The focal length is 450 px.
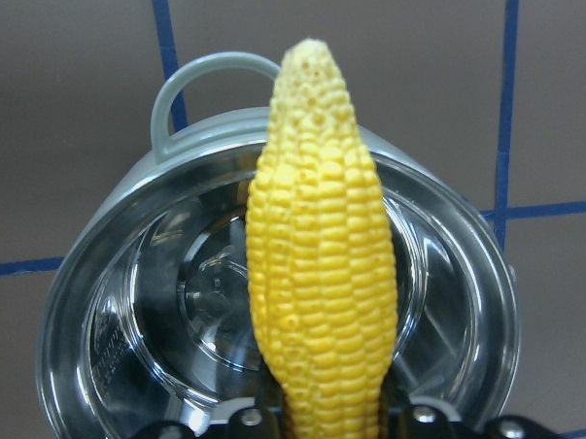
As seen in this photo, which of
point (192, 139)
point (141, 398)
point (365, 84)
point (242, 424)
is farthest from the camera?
point (365, 84)

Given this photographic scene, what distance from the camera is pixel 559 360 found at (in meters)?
0.409

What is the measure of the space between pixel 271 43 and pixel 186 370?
23.1 cm

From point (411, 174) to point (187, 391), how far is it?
8.47 inches

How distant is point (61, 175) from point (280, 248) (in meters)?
0.248

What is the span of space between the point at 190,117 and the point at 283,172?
20.7 cm

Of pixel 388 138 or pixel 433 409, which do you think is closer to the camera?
pixel 433 409

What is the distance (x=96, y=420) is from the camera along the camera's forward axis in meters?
0.233

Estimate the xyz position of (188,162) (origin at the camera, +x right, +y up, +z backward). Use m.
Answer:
(-0.043, 0.023, -0.185)

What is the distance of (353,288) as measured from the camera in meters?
0.122

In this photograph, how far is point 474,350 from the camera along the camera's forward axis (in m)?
0.242

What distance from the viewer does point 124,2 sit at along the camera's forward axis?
0.930 ft

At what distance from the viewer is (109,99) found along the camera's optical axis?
0.983 feet

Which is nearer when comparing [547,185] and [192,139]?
[192,139]

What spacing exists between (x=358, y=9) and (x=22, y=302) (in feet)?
1.053

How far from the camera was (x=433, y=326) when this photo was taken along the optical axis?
0.272 meters

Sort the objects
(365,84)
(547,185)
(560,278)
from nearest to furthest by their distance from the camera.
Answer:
(365,84), (547,185), (560,278)

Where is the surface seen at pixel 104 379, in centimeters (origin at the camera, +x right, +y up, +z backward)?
(-10.4, -8.8, -24.8)

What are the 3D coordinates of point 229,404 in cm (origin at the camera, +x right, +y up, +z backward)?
(-2.1, -6.3, -15.3)

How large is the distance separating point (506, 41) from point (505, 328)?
0.682 feet

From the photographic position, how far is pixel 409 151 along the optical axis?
334 millimetres

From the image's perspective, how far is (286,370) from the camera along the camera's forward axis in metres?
0.129

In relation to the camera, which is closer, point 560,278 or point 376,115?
point 376,115
